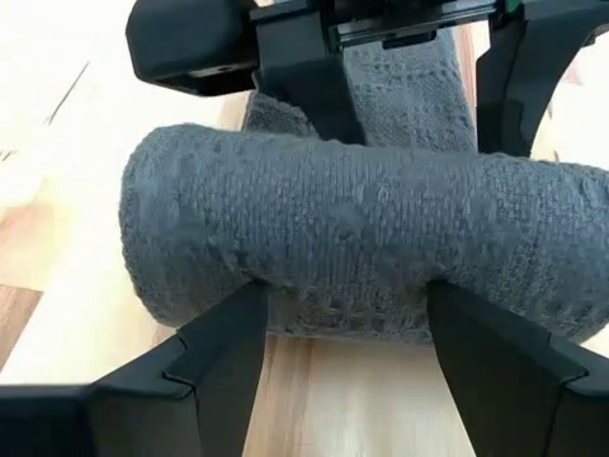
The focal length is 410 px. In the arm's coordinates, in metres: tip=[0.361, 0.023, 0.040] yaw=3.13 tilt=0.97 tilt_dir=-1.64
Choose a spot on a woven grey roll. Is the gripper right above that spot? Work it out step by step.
Woven grey roll: pixel (335, 220)
Spot straight below the gripper: (355, 299)
Offset right in the picture ≈ -0.007 m
Offset up in the picture ≈ 0.012 m
Picture right, in the arm's axes = (cos(yaw), sin(yaw)) = (cos(3.13), sin(3.13)) = (-1.000, 0.012)
Picture up, in the arm's axes = (-sin(yaw), cos(yaw)) = (-0.012, -1.000)
Move = offset right * picture right + offset up * picture up = -0.007 * (-1.000, 0.012) + 0.012 * (-0.012, -1.000) = (0.007, -0.012) m
Goal = tip + move = (0.361, 0.023) + (0.007, -0.012) = (0.368, 0.011) m
Length of the move = sqrt(0.007^2 + (-0.012)^2) = 0.014 m
Lined up (within 0.02 m)? 0.014 < 0.02, so yes
